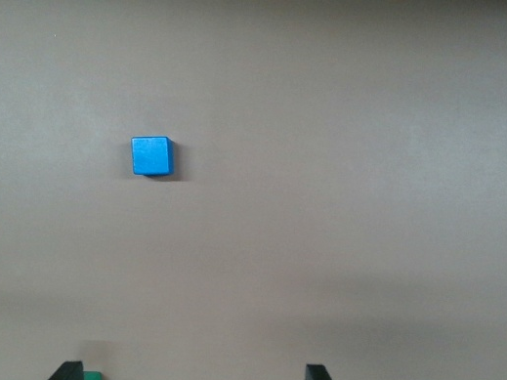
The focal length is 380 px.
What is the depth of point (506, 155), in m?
0.55
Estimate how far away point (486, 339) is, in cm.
59.0
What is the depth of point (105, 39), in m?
0.53
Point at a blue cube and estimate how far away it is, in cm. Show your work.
Position in the image: (151, 157)
Endpoints: (132, 156), (173, 156)
Size in pixels = 173 - 132 = 41 px
True size ≈ 5.5 cm
Distance from the camera = focal length · true size / size in pixels = 380 · 5.5 / 41 = 51.0 cm
